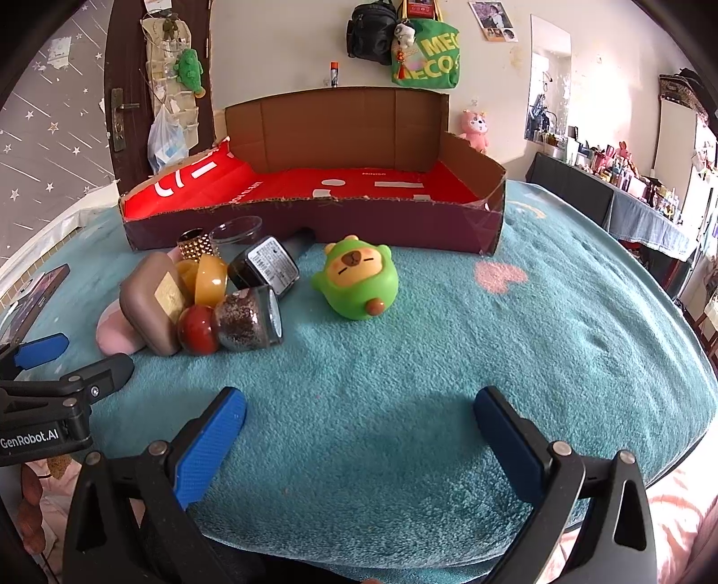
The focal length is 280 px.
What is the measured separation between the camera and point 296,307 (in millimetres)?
156

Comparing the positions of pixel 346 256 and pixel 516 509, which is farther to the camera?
pixel 346 256

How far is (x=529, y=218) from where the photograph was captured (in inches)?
11.21

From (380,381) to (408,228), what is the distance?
0.399ft

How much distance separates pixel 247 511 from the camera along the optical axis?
2.85 inches

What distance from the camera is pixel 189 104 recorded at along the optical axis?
0.820 m

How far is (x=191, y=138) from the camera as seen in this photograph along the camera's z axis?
37.85 inches

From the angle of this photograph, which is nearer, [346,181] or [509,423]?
[509,423]

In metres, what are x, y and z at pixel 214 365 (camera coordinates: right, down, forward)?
(-0.073, 0.027, 0.123)

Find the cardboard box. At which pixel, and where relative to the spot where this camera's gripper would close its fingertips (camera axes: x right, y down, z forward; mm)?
[314, 225], offset (-35, -101, 68)

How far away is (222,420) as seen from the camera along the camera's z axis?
0.084 metres

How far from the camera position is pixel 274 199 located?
0.574 ft

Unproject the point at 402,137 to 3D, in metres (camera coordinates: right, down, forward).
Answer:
(0.065, -0.266, 0.355)

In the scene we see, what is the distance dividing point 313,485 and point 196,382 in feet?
0.246

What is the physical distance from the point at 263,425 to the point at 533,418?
0.117m

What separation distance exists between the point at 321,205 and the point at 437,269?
3.66 inches

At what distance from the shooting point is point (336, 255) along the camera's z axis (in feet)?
0.463
